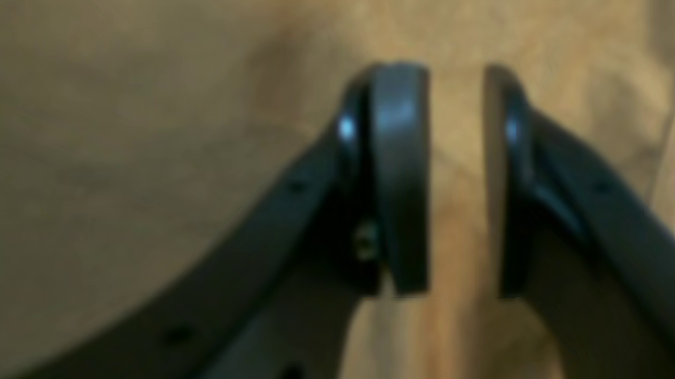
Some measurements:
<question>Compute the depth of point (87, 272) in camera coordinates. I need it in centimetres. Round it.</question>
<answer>about 16 centimetres</answer>
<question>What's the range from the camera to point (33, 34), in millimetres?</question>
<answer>about 169 millimetres</answer>
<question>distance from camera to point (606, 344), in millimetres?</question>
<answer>about 68 millimetres</answer>
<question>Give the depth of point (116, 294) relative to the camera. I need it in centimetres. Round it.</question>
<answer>about 16 centimetres</answer>
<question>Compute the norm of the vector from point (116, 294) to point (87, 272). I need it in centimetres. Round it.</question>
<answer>about 1 centimetre</answer>
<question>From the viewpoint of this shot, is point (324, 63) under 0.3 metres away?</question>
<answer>yes</answer>
